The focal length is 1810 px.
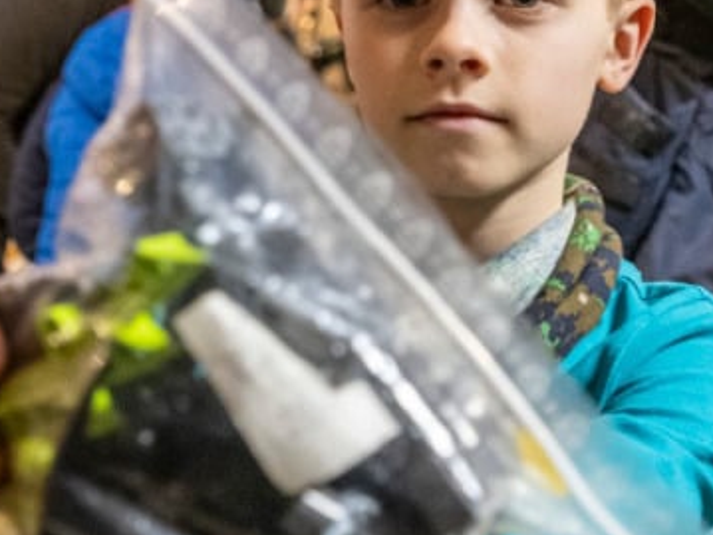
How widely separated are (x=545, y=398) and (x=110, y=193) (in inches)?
5.1

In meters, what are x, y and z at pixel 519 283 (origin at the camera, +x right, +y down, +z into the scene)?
(0.08, 0.01, 0.92)

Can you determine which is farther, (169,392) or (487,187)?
(487,187)

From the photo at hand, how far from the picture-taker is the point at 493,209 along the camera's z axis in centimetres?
93

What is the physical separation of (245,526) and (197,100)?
113 mm

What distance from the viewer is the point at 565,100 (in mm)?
936

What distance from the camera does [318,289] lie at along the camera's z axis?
1.52 ft

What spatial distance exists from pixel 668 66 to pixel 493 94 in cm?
101

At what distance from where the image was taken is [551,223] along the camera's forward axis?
0.95 metres

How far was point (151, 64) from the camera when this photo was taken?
19.0 inches

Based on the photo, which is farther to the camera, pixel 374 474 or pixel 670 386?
pixel 670 386

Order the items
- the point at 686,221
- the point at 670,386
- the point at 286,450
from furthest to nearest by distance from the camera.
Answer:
1. the point at 686,221
2. the point at 670,386
3. the point at 286,450

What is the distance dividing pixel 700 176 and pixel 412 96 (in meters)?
0.96

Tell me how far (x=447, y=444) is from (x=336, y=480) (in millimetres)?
32

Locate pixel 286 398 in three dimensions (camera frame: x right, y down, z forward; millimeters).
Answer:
(-17, 32, 443)

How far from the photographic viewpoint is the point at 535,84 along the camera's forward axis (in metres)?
0.92

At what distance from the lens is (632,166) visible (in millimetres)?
1790

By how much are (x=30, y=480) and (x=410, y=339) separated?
0.10m

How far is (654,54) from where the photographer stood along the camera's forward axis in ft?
6.19

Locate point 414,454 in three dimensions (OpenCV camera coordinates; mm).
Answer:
(14, 47, 456)

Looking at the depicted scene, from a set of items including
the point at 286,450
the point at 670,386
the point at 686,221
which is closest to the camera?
the point at 286,450

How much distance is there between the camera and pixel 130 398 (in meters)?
0.45
